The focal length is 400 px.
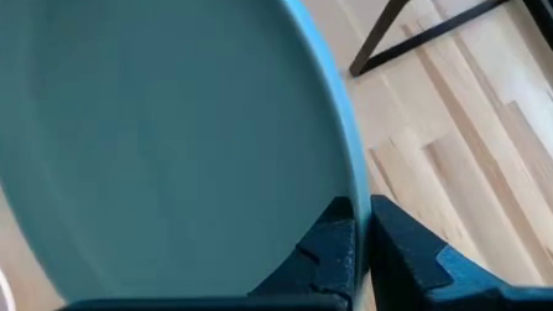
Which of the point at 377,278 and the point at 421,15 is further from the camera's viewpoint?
the point at 421,15

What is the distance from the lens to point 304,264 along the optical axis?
6.8cm

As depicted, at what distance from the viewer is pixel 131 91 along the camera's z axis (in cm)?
14.7

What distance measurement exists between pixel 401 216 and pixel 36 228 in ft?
0.53

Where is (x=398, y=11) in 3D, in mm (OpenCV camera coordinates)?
(77, -90, 242)

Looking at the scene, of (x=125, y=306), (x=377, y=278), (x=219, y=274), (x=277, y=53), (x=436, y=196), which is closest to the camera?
(x=125, y=306)

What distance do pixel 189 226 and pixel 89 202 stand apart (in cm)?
5.1

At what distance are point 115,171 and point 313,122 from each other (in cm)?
9.4

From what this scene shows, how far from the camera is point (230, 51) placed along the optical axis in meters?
0.12

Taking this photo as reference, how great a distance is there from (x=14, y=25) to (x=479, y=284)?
176 millimetres

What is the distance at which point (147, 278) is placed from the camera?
6.56 inches

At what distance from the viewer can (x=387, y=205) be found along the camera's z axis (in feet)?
0.31

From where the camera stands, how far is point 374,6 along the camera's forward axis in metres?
0.38

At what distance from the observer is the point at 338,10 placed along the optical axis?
37.6 cm

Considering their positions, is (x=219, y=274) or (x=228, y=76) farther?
(x=219, y=274)

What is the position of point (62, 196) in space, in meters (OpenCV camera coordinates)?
(-0.089, 0.017, 0.179)

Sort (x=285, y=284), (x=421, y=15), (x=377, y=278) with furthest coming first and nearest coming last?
(x=421, y=15)
(x=377, y=278)
(x=285, y=284)

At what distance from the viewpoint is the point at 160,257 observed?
16.3 centimetres

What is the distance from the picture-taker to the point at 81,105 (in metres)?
0.16

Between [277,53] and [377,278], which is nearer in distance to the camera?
[377,278]

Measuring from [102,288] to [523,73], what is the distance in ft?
1.34

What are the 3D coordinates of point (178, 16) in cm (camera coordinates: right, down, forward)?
(-2.9, -4.2, 12.3)

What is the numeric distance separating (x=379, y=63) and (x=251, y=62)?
283 millimetres
